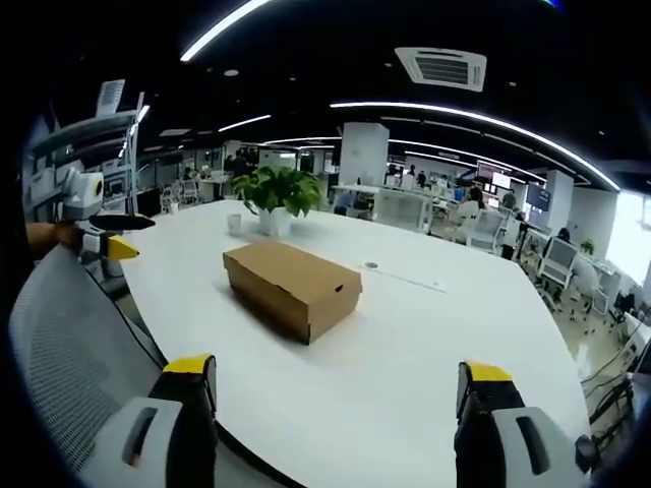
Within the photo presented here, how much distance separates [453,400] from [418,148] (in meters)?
6.788

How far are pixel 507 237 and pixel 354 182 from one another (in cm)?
411.3

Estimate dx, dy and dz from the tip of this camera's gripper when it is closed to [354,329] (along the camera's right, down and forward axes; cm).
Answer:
(2.7, 8.1, 28.2)

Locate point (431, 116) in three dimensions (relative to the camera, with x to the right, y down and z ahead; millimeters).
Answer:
(2311, -3467, 3911)

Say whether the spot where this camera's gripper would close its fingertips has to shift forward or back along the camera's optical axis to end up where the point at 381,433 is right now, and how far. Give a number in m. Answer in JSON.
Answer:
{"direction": "forward", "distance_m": 0.083}

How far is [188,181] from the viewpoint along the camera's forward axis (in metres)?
4.525

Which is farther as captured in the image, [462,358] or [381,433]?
[462,358]

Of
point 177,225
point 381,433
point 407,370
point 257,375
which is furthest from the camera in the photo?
point 177,225

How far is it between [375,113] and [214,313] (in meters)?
5.769

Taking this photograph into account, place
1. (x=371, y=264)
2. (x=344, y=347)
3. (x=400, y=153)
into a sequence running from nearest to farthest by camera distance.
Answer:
(x=344, y=347)
(x=371, y=264)
(x=400, y=153)

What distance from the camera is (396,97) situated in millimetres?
3117

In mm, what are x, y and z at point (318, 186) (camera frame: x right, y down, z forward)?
(-70, -319, 881)

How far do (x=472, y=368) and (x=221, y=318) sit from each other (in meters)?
0.442

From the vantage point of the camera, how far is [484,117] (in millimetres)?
2629

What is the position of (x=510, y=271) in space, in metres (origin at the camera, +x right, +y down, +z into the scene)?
(0.791, 0.050, 0.736)

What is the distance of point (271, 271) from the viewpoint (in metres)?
0.405

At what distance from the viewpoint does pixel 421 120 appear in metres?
4.256

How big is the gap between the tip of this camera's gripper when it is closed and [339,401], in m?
0.197

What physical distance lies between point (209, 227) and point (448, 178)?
21.542 ft

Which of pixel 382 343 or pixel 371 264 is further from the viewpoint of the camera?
pixel 371 264

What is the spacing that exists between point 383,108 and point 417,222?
3.886 m

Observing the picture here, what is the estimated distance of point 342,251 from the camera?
0.787 m

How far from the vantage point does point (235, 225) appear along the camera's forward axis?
2.853 feet

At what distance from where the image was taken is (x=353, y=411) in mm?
245

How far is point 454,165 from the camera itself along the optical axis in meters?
5.340

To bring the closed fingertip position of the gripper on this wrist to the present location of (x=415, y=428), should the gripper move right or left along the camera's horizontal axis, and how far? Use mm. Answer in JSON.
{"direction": "right", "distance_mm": 99}

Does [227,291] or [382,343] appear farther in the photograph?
[227,291]
